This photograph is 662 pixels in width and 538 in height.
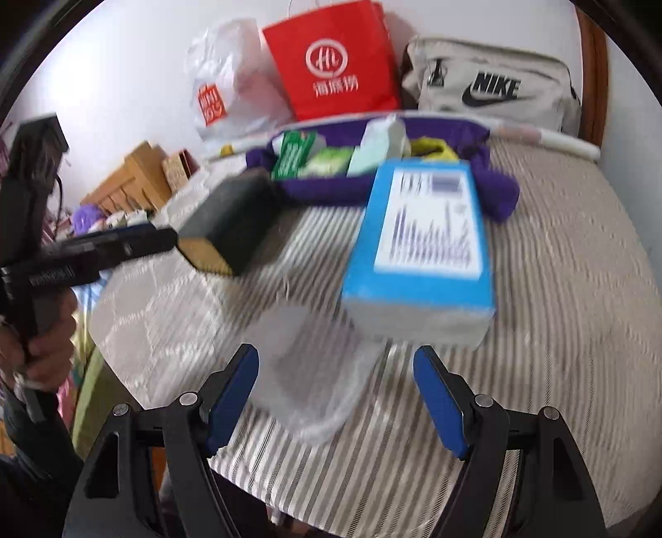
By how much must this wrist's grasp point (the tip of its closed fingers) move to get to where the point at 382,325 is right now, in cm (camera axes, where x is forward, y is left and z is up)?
(3.2, -2.9, 0.8)

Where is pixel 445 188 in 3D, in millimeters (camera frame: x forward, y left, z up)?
(176, -85, 72)

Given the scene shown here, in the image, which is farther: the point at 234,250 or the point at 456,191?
the point at 234,250

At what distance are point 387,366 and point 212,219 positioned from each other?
0.693 ft

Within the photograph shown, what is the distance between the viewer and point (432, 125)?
0.327 m

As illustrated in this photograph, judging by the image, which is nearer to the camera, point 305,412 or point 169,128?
point 305,412

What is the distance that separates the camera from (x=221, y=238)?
229 millimetres

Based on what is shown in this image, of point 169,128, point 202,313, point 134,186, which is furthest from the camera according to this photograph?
point 134,186

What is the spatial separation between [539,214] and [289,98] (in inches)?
22.05

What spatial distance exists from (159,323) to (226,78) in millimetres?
494

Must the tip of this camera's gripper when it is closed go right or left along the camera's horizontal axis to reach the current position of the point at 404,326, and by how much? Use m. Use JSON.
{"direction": "right", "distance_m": 0.042}

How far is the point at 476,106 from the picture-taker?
0.311 m

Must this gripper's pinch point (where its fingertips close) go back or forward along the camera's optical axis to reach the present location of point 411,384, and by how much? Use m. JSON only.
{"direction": "forward", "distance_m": 0.028}

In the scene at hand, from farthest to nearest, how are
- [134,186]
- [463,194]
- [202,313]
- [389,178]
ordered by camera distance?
[134,186]
[202,313]
[389,178]
[463,194]

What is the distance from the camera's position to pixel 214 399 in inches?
2.83

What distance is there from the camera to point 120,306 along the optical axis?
0.306 meters

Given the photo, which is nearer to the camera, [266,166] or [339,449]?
[339,449]

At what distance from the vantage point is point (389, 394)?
158 millimetres

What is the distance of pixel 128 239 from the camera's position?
0.113 metres

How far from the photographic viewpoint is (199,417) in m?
0.066

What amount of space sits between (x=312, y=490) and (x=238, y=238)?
0.238m

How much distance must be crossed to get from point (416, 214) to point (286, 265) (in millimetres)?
140

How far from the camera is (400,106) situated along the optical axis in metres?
0.418

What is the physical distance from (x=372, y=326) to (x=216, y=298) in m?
0.175

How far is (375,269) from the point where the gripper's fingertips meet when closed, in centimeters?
5.2

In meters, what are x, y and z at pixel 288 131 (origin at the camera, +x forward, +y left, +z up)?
(0.356, 0.078, 0.244)

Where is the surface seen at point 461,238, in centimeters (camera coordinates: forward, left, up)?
(14.4, -7.8, 2.7)
